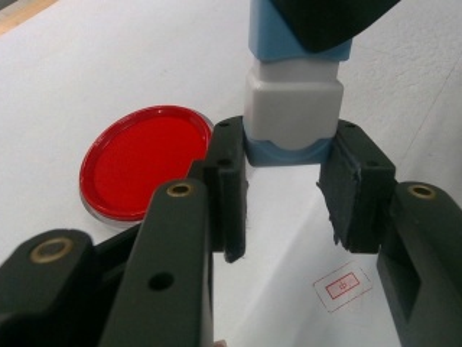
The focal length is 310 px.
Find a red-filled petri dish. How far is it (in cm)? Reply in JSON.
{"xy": [142, 155], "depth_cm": 17.3}
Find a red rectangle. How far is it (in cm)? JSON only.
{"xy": [340, 286], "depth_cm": 13.1}
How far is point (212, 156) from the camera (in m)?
0.08
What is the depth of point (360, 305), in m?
0.13
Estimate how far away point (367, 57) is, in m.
0.21
